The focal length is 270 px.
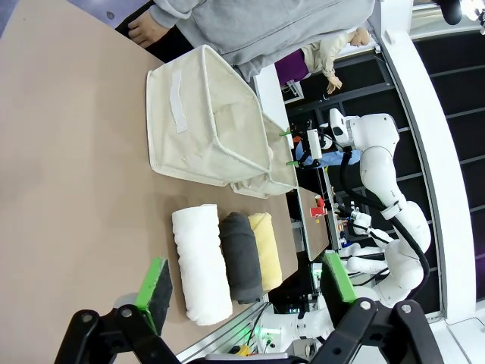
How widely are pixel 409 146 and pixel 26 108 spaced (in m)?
4.780

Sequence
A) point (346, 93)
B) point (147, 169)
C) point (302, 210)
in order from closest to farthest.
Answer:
point (147, 169)
point (302, 210)
point (346, 93)

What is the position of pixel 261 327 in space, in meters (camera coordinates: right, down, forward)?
(0.076, 0.566, 1.003)

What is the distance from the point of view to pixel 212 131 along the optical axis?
420 mm

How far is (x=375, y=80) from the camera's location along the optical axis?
406.2 centimetres

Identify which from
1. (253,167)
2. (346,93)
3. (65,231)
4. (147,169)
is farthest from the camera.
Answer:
(346,93)

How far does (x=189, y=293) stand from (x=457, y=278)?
4.443 meters

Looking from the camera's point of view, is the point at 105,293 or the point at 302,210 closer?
the point at 105,293

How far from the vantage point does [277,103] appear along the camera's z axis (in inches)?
63.72

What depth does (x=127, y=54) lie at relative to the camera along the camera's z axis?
45.3 cm

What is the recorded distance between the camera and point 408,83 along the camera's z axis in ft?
12.028

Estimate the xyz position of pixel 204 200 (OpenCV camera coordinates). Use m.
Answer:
(-0.084, 0.030, 0.608)

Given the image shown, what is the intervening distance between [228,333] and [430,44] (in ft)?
17.262

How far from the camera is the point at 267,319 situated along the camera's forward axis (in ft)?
3.410

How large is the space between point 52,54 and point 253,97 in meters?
0.502

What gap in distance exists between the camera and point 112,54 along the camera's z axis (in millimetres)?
414

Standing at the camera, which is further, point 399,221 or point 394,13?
point 394,13

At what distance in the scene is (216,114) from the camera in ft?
2.372

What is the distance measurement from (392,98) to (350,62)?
0.959 metres

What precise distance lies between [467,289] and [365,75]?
12.891 feet

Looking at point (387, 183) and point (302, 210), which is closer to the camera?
point (387, 183)

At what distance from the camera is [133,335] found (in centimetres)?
9.1

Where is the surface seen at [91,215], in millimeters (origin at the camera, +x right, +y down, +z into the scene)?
(-202, 39, 329)
